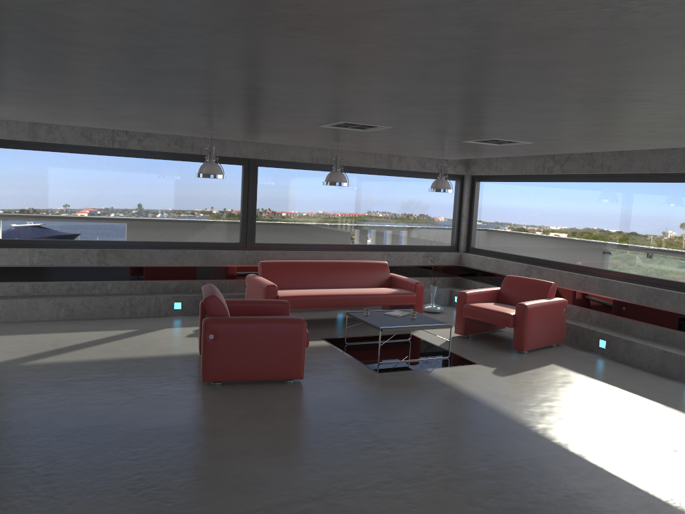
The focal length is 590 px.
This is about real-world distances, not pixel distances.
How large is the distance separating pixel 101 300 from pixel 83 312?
0.29m

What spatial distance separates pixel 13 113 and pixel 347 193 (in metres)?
5.48

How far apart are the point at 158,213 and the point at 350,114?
504 centimetres

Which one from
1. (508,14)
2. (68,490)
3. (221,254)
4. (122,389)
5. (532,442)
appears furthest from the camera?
(221,254)

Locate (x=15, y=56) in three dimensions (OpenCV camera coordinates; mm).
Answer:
(-1876, -1150, 3406)

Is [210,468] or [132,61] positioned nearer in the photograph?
[132,61]

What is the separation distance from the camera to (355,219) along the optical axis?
10618mm

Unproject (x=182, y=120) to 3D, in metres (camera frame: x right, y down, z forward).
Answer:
(-1.69, -1.44, 6.27)

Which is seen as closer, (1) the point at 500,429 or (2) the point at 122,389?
(1) the point at 500,429

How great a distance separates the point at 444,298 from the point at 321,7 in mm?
9242

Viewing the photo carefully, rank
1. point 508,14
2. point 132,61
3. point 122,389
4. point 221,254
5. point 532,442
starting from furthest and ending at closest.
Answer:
point 221,254, point 122,389, point 532,442, point 132,61, point 508,14

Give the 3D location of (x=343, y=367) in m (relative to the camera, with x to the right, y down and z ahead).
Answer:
(0.01, 1.26, 6.75)

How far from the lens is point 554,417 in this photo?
18.2ft

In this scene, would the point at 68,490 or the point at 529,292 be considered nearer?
the point at 68,490

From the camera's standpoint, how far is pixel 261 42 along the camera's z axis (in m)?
2.78

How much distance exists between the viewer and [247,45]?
9.33ft

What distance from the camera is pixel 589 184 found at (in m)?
8.93

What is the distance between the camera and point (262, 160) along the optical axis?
9.70 metres

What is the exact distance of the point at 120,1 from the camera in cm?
226

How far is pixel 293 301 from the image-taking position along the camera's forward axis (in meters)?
8.30

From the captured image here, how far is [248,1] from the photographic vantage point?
218 centimetres

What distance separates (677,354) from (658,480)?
317cm

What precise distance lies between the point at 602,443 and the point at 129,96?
15.8 ft
